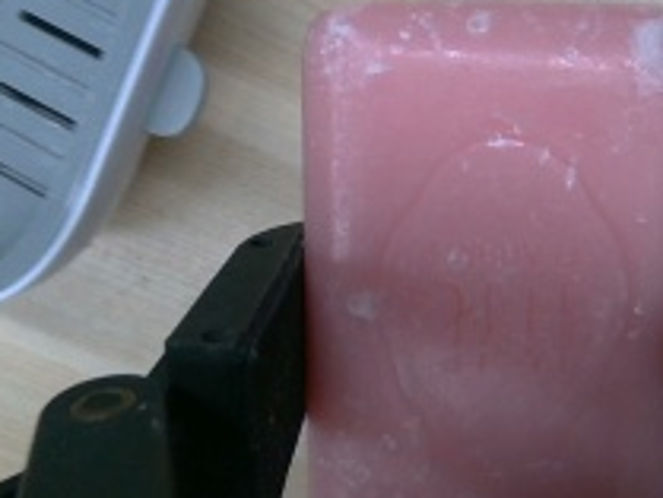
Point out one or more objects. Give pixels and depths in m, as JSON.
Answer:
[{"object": "pink soap bar", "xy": [502, 280], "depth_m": 0.079}]

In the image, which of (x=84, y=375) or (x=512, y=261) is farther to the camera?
(x=84, y=375)

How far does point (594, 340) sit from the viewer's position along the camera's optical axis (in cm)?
7.8

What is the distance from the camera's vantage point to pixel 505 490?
0.082 meters

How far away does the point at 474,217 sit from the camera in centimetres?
7.8

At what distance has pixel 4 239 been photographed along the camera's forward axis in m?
0.180

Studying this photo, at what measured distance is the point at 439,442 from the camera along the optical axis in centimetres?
8.3

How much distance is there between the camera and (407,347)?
82 millimetres

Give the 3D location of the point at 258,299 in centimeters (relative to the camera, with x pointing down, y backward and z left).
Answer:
(0.6, -7.9, 0.8)

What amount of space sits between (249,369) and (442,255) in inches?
0.99

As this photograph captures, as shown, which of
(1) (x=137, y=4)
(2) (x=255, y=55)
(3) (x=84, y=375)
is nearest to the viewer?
(1) (x=137, y=4)

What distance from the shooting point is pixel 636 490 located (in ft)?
0.263

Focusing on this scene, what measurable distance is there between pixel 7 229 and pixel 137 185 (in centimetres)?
3.6

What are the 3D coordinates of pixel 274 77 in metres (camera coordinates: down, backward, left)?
(-0.047, -0.191, 0.015)

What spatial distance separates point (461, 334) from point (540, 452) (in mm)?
17

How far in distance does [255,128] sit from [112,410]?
0.440 ft

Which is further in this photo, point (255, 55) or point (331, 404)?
point (255, 55)

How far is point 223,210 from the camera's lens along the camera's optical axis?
20.1 centimetres
